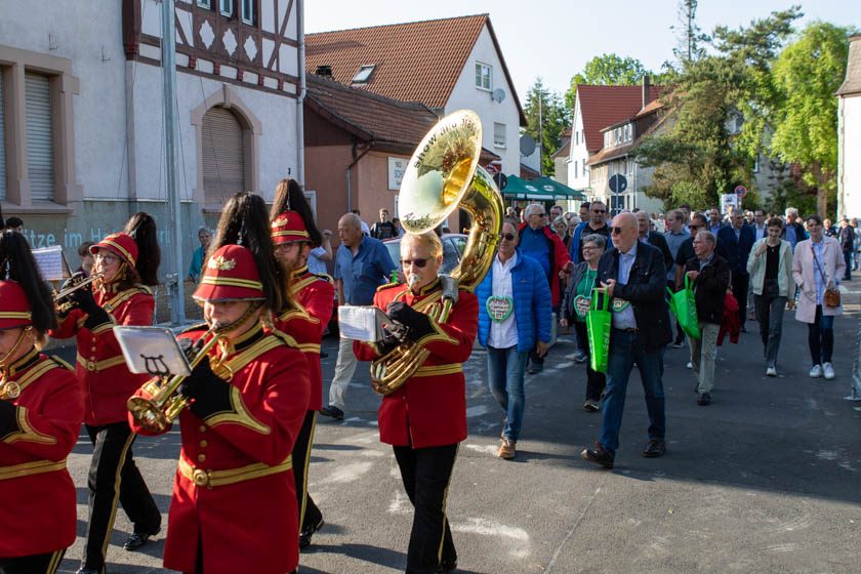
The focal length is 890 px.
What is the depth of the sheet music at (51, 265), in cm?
517.2
